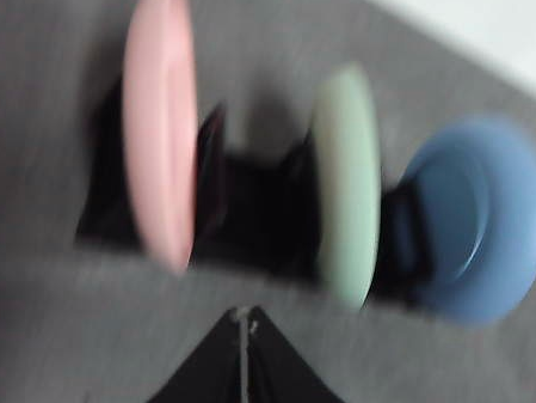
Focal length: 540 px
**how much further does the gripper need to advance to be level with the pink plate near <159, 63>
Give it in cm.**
18.5 cm forward.

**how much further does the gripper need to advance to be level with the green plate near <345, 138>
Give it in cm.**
25.6 cm forward.

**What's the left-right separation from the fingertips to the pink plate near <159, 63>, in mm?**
Close to 46 mm left.

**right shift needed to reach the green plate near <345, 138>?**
yes

